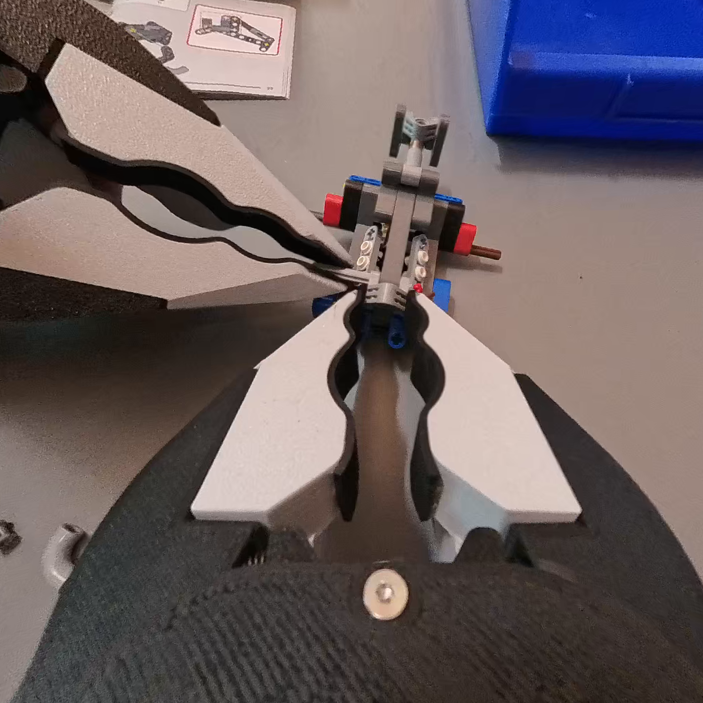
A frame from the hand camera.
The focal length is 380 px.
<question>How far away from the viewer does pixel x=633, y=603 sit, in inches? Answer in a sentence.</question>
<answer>Pixel x=633, y=603 sits 2.0 inches from the camera.</answer>
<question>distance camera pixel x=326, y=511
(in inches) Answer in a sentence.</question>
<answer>Pixel x=326, y=511 appears at a camera distance of 3.0 inches.</answer>
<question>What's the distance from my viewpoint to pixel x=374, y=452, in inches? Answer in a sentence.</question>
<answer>The camera is separated from pixel x=374, y=452 by 6.2 inches.</answer>
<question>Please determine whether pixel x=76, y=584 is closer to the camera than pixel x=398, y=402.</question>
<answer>yes</answer>
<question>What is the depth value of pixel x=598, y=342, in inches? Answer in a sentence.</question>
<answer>From the viewpoint of this photo, pixel x=598, y=342 is 6.6 inches away.</answer>
